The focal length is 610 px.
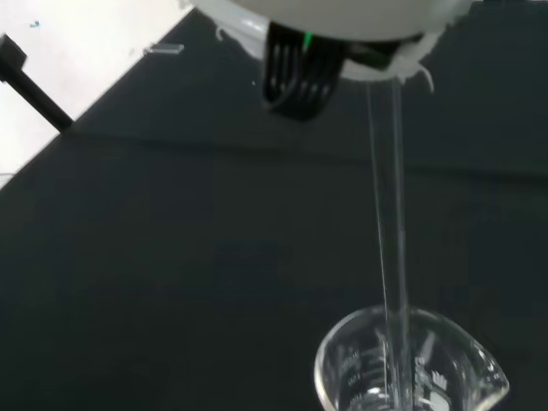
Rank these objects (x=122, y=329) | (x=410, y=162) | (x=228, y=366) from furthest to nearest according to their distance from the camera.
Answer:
(x=410, y=162) → (x=122, y=329) → (x=228, y=366)

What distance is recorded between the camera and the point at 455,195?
456 mm

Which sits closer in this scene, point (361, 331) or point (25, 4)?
point (361, 331)

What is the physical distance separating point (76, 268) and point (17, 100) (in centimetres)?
207.2

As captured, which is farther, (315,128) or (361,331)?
(315,128)

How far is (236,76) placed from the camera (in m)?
0.649

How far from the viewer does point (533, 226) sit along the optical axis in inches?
16.53

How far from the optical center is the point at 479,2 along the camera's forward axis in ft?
2.303

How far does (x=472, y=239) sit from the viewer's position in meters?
0.419

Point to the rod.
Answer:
(391, 266)

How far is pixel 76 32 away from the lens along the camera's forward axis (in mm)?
2642

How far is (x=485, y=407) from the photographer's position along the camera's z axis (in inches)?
8.85

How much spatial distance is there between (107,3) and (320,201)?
2667 mm

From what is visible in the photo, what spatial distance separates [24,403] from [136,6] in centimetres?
263.6

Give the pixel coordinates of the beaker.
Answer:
(408,385)

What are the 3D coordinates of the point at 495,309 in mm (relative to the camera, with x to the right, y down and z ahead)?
(135, 64, 371)

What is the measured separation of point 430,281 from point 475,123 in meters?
0.188

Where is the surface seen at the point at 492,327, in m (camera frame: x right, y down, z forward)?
(0.130, 0.073, 0.362)

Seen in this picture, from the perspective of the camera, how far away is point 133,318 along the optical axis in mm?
408
